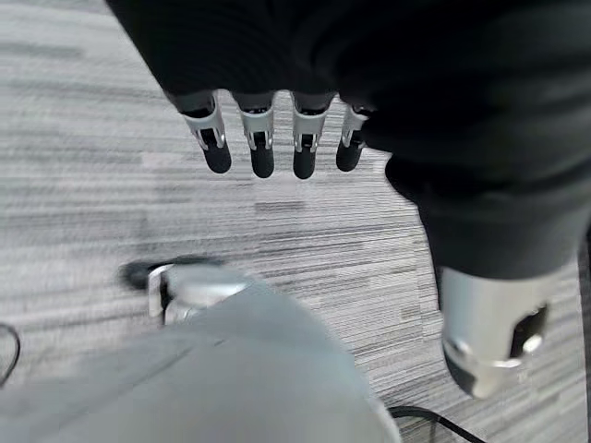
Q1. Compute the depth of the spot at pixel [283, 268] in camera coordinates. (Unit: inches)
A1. 27.1 in

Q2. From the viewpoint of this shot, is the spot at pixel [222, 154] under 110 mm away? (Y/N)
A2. N

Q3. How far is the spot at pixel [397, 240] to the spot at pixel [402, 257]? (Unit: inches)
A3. 2.0 in

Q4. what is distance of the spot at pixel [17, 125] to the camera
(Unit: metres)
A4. 0.512 m

